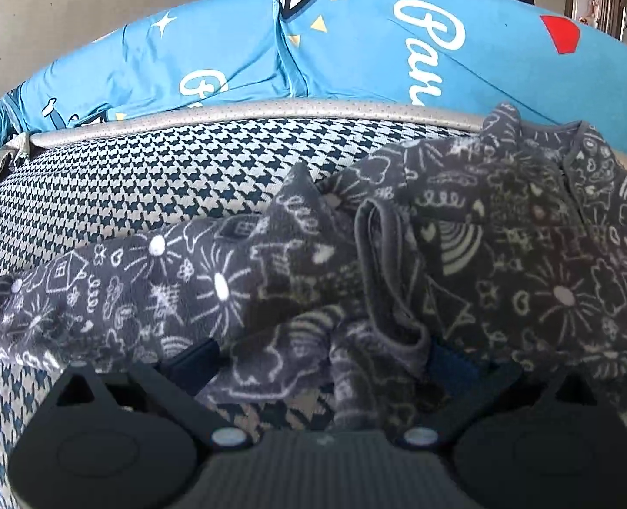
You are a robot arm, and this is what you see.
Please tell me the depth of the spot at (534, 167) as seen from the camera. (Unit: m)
~0.221 meters
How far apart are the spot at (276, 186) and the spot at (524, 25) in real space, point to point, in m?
~0.343 meters
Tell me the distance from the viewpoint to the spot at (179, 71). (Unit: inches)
~14.6 inches
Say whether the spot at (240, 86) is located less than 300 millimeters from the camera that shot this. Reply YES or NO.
NO
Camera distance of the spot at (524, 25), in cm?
~24.1 centimeters
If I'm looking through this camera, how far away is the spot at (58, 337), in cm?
~16.9 centimeters
